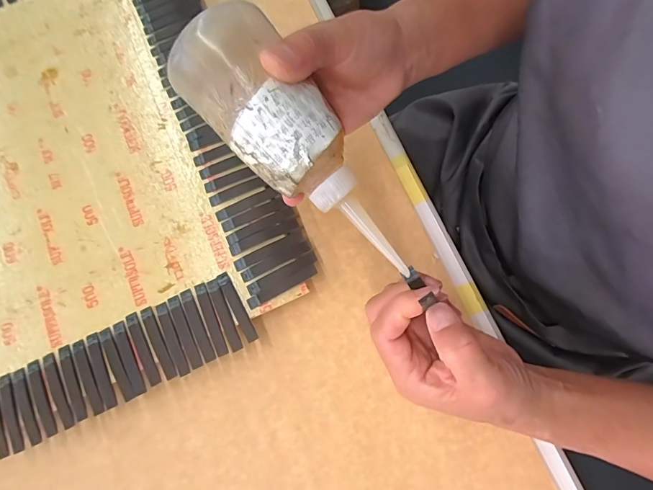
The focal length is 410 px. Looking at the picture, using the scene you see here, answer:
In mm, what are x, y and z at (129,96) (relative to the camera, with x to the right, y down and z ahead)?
(-181, -136, 377)

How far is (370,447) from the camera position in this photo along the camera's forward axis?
1.039ft

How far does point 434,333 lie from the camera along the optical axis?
23.3 centimetres

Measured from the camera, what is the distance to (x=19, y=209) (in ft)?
1.17

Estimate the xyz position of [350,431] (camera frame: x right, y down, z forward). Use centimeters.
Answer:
(1.9, 14.5, 32.0)

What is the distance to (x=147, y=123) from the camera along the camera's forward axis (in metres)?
0.37

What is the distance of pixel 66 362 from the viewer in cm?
32.2

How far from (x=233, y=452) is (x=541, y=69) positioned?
355 mm

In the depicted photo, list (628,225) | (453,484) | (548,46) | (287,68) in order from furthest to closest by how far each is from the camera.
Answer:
(453,484), (548,46), (628,225), (287,68)

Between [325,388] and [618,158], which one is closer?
[618,158]

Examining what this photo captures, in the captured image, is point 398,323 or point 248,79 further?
point 398,323

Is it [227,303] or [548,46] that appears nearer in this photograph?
[548,46]

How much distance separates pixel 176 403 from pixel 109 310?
9.3 centimetres

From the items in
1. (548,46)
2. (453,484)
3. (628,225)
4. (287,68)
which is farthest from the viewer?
(453,484)

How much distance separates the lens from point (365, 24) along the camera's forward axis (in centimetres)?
24.8

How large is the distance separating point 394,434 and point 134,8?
1.481ft

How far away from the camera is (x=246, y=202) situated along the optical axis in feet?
1.14

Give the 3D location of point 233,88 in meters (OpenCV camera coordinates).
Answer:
(-0.047, -0.080, 0.211)

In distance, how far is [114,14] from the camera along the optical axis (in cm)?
39.8

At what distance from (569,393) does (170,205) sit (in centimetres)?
33.2

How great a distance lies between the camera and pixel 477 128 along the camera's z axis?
48.7 cm

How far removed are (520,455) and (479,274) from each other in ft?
0.65

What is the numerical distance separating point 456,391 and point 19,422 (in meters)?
0.32
